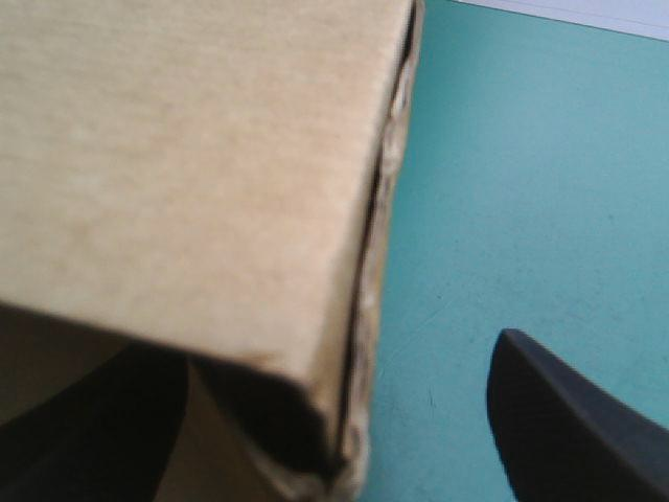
Depth check: is the counter at (512, 157) in front of the point at (153, 480) from the camera's point of view? (yes/no)
No.
Depth check: is the point at (469, 270) in front of the point at (551, 423) from the camera's point of view? (yes/no)
No.
Depth check: is the point at (618, 374) in front of the point at (465, 267) from the camera's point of view? (yes/no)
Yes.
